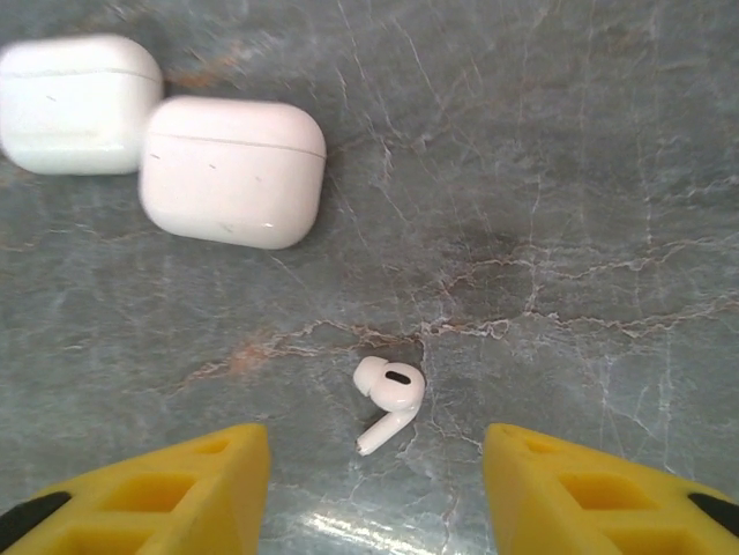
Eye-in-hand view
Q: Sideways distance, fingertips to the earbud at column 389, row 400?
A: right: 0.4 centimeters
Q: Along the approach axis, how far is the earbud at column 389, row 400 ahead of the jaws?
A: 3.5 centimeters
